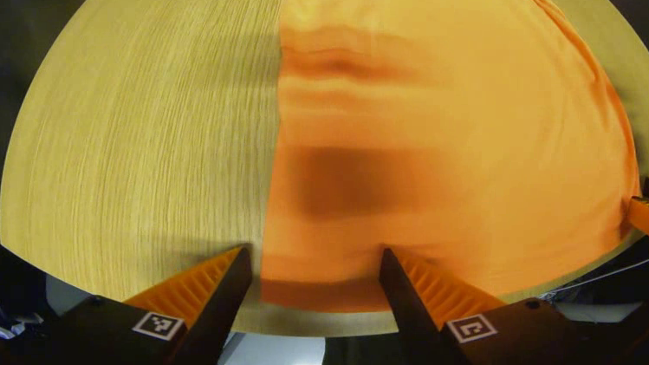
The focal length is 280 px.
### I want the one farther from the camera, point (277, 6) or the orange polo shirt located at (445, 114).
point (277, 6)

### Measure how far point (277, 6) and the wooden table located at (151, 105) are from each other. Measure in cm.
13.8

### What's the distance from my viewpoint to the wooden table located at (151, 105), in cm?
16.2

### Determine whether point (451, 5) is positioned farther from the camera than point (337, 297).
yes

